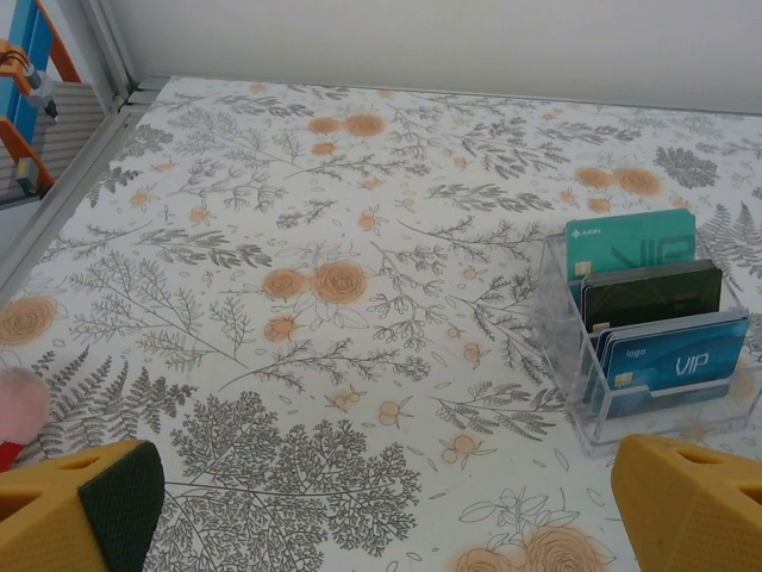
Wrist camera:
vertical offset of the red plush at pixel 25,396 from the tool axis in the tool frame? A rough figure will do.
Move the gripper 84 mm down.
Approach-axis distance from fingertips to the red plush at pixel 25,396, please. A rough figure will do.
Approximately 123 mm.
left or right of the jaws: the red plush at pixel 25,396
That's left.
